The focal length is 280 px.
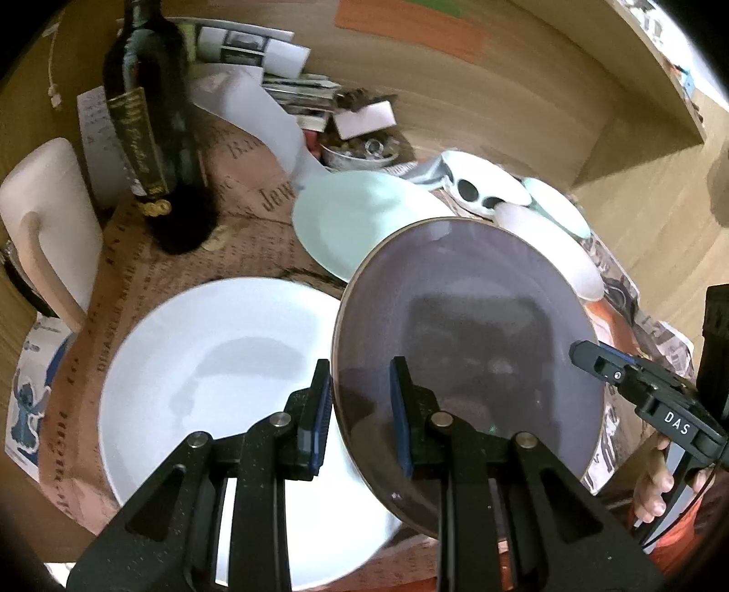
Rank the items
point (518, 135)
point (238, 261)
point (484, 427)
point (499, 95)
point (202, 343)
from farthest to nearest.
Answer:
1. point (518, 135)
2. point (499, 95)
3. point (238, 261)
4. point (202, 343)
5. point (484, 427)

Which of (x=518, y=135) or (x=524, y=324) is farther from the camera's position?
(x=518, y=135)

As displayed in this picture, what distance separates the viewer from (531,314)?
18.1 centimetres

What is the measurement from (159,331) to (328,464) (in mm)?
141

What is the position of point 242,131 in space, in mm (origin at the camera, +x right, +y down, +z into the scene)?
(-111, -148, 205)

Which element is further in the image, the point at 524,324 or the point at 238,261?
the point at 238,261

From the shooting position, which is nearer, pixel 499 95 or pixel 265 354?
pixel 265 354

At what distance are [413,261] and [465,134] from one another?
34.1 centimetres

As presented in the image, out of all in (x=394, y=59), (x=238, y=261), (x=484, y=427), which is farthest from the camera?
(x=394, y=59)

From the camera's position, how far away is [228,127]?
0.646 ft

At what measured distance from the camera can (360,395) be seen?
0.392 feet

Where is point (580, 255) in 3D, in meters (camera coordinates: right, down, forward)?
(0.273, -0.049, 0.275)

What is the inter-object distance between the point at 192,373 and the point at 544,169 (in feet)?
1.982

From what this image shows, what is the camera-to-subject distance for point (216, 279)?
0.211 meters

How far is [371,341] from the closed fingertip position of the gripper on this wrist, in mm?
15

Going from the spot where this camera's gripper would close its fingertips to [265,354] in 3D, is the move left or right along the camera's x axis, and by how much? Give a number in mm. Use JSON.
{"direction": "left", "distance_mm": 67}

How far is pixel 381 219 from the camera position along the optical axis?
0.964 ft

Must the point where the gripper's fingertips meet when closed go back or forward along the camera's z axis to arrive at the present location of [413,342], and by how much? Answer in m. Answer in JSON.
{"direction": "forward", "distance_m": 0.025}

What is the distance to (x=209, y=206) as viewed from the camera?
0.228 meters

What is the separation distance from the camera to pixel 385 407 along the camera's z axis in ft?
0.408

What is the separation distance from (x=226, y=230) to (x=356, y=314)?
182 mm

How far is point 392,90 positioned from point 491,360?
0.365 m

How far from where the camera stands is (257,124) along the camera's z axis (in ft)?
0.706

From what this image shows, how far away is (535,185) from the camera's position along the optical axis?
0.393m

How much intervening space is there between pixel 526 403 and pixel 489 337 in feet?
0.177

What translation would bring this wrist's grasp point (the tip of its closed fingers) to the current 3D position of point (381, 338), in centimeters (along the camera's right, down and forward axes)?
(0.9, -1.2, 1.4)

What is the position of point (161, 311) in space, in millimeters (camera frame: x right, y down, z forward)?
(-139, 11, 154)
